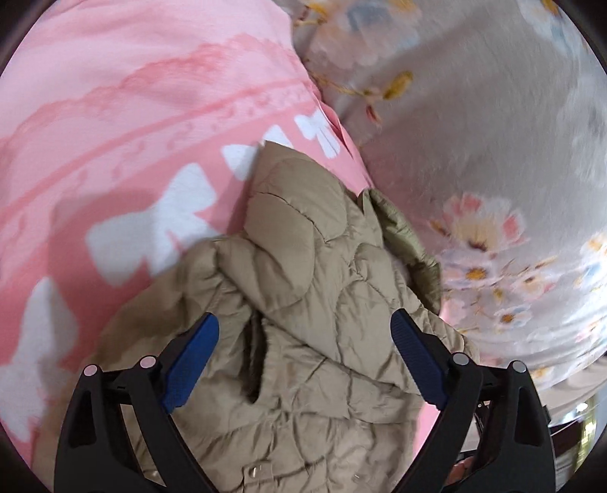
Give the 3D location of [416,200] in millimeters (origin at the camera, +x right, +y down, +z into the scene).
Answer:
(226, -91, 419)

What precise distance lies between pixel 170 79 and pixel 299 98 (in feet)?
0.68

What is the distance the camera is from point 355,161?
1.387 ft

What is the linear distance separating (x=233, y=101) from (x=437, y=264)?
1.256ft

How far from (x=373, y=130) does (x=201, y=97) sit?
309 mm

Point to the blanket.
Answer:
(114,114)

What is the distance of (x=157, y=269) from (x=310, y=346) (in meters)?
0.11

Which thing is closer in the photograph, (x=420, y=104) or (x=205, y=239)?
(x=205, y=239)

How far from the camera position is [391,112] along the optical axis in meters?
0.33

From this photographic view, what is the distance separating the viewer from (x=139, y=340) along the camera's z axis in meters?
0.10

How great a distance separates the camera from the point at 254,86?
224 mm

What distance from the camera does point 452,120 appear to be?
0.909 feet

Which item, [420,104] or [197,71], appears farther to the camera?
[420,104]

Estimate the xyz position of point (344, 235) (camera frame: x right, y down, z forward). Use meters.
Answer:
(0.038, -0.010, 0.212)

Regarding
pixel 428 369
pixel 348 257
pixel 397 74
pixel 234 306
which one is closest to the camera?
pixel 428 369

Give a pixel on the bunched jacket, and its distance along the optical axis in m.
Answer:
[311,303], 0.157 m

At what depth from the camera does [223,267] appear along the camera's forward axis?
146 millimetres

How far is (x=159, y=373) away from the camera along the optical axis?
0.204 ft

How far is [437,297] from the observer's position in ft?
1.14
